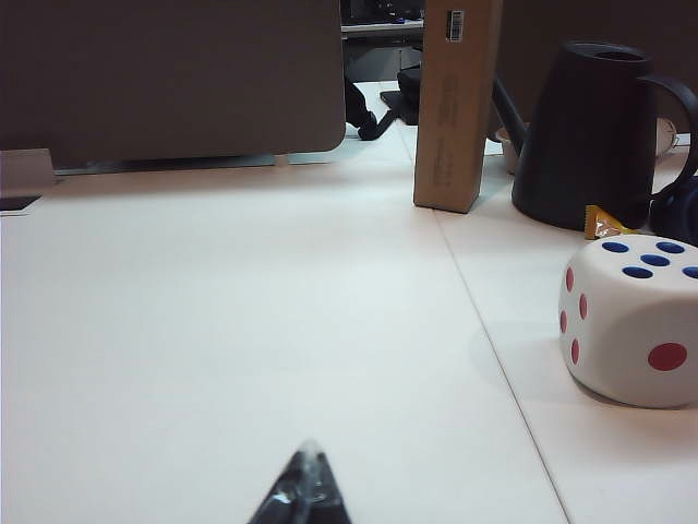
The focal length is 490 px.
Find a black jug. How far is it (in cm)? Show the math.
Pixel: (584, 131)
Endpoints: (595, 43), (595, 204)
Size in the image = 204 - 43 = 161 px
Actual size ≈ 17.4 cm
Depth = focal length × actual size / size in the image = 490 × 17.4 / 161 = 53.0 cm
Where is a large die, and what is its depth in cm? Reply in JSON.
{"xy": [638, 317], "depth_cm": 27.9}
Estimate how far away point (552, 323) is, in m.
0.39
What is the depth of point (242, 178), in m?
0.73
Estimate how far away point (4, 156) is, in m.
0.71
